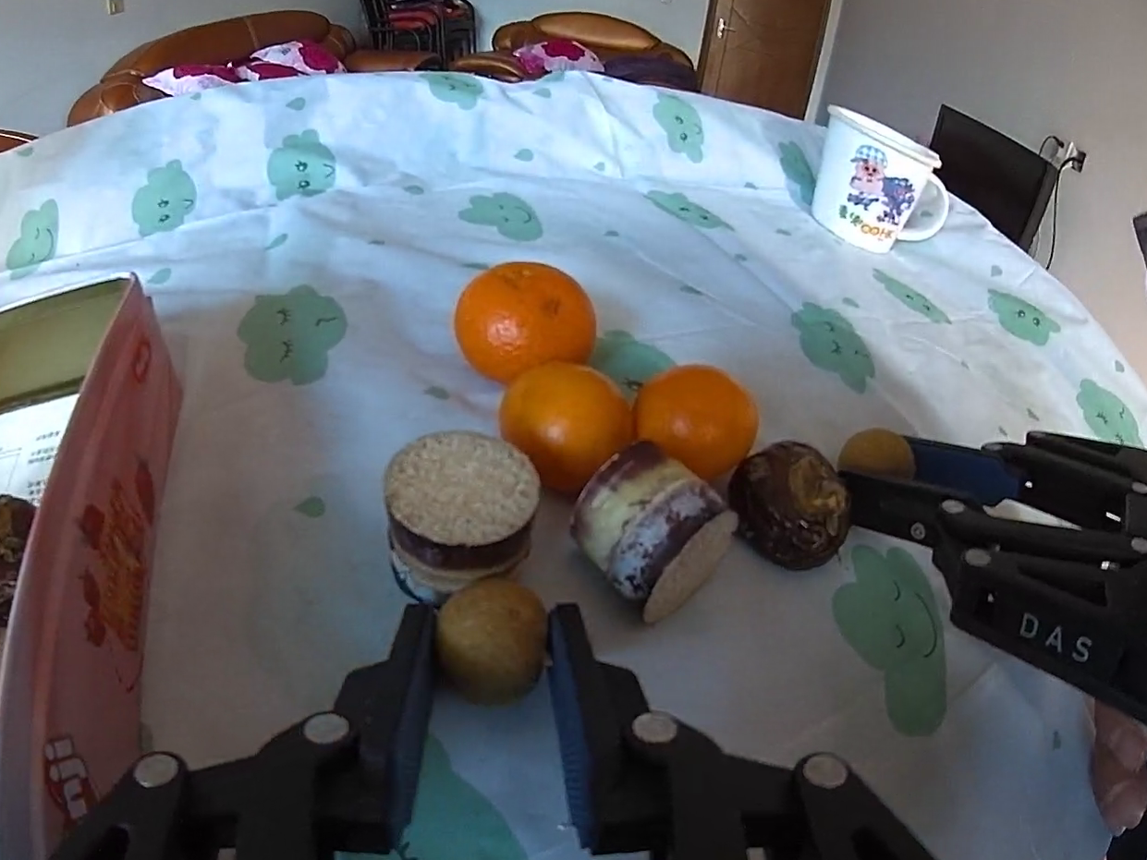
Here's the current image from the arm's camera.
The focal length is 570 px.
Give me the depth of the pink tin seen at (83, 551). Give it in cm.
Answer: Around 9.8 centimetres.
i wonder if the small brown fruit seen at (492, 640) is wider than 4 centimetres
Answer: No.
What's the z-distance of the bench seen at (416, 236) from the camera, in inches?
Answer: Around 10.2 inches.
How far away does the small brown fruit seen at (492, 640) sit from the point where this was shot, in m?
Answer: Around 0.105 metres.
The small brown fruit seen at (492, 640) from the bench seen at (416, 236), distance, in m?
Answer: Around 0.219 metres.
